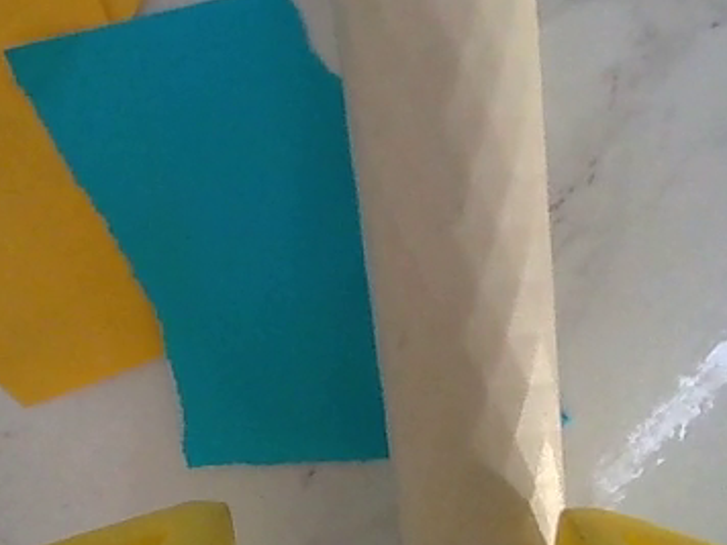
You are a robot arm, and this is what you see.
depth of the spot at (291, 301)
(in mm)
105 millimetres
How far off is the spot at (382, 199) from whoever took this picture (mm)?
87 millimetres
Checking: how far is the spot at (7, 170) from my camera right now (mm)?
103 millimetres
